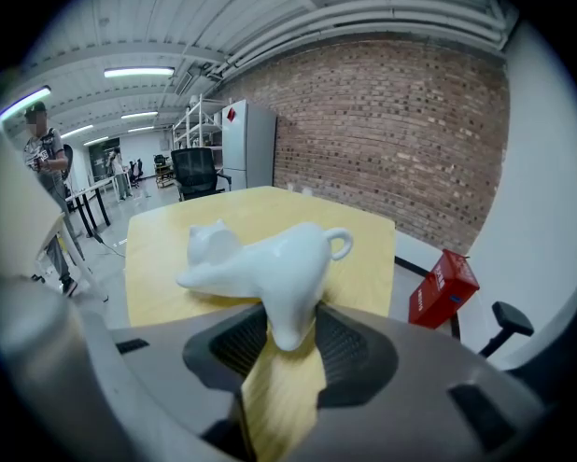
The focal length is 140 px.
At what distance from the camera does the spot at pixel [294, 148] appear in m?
1.67
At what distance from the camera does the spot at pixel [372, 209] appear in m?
1.34
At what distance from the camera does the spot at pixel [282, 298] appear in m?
0.09
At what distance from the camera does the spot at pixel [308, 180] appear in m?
1.72
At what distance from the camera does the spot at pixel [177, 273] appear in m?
0.16
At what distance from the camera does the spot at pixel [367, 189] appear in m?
1.30
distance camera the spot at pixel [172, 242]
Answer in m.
0.22
